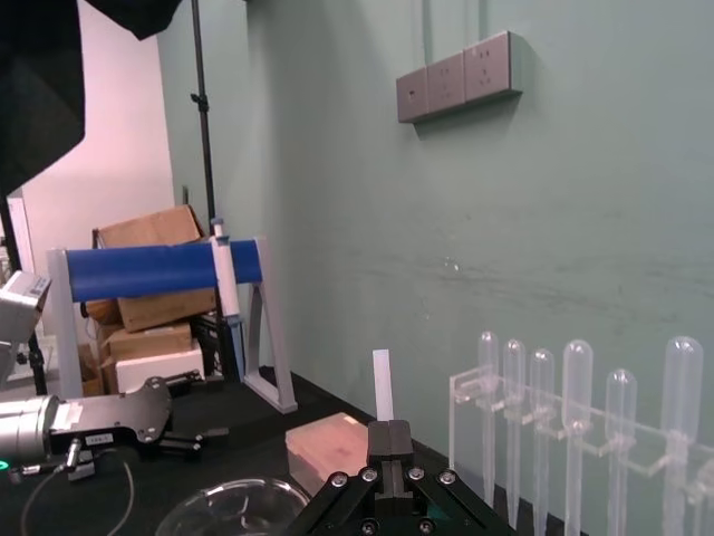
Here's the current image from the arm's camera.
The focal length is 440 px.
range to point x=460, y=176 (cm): 81.0
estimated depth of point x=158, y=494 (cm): 49.3
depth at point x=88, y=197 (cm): 225.4
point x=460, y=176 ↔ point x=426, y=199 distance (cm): 9.6
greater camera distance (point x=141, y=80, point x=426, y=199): point x=141, y=80
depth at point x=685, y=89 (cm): 52.2
